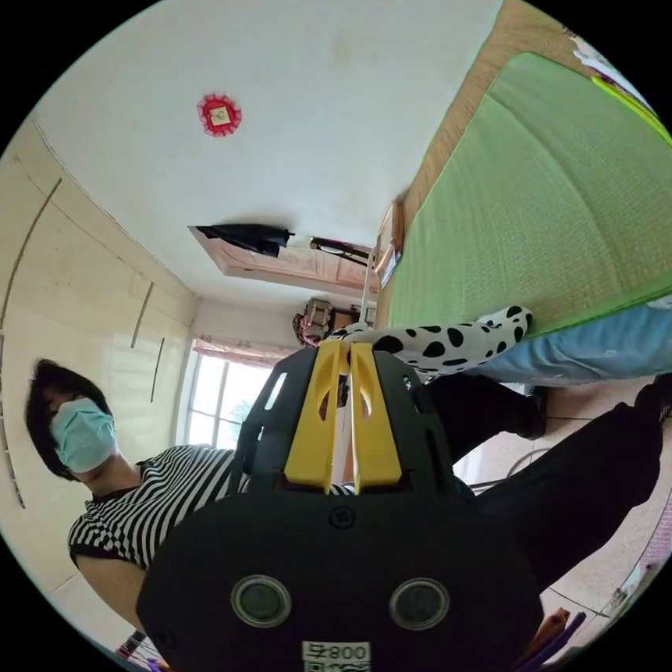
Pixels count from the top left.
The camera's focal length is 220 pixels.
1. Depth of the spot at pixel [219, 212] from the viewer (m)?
approx. 1.55 m
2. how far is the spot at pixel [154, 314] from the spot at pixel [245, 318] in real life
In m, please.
approx. 1.54 m
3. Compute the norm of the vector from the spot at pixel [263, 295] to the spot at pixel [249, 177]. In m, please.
approx. 2.17 m
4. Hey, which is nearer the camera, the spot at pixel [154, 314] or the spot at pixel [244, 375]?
the spot at pixel [154, 314]
